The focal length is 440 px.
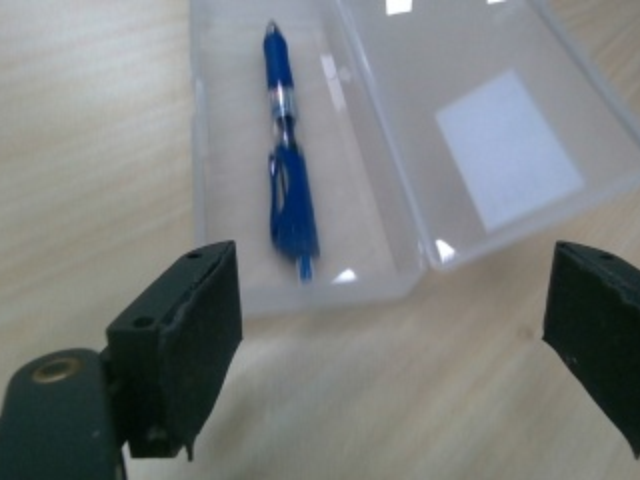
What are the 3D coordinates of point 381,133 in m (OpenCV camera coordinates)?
(0.026, -0.045, 0.182)

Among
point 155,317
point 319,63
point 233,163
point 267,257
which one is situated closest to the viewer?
point 155,317

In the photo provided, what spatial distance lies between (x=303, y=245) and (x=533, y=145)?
84mm

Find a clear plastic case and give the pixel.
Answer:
[487,131]

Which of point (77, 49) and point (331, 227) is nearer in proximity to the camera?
point (331, 227)

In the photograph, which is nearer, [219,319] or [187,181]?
[219,319]

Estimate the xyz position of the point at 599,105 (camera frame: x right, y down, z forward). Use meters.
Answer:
(0.087, -0.042, 0.128)

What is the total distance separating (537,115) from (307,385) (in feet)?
0.38

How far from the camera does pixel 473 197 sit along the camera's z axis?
14.3 centimetres

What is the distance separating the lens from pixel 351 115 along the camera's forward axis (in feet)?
0.66

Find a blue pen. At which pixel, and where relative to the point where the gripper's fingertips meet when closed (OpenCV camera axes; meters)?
(289, 169), offset (-0.029, -0.035, 0.059)

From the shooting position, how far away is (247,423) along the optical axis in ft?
0.41

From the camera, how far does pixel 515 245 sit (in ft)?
0.57

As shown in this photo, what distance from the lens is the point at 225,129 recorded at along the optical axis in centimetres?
18.8

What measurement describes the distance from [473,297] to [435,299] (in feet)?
0.05

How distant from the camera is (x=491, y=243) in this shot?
132mm

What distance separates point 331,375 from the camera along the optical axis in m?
0.14

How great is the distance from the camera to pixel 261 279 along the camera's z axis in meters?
0.15

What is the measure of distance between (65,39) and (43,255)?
4.60 inches
